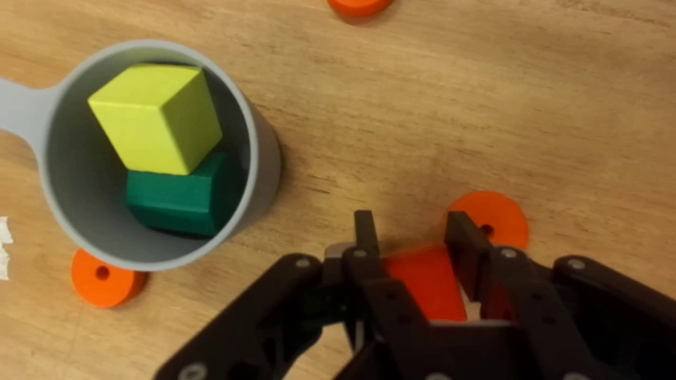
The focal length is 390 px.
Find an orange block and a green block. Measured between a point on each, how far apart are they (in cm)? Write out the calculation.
Orange block: pixel (430, 285), depth ≈ 15.2 cm
Green block: pixel (174, 198), depth ≈ 16.3 cm
Gap across the image ≈ 11.0 cm
Depth gap = 16.3 - 15.2 = 1.1 cm
Distance = sqrt(gap across the image^2 + depth gap^2) = sqrt(11.0^2 + 1.1^2) = 11.1 cm
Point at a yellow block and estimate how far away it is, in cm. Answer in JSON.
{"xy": [142, 126], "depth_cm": 14.3}
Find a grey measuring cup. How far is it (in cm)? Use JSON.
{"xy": [270, 163], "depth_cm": 16.5}
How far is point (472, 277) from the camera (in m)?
0.137
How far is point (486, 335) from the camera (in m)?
0.092
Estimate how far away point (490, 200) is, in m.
0.177
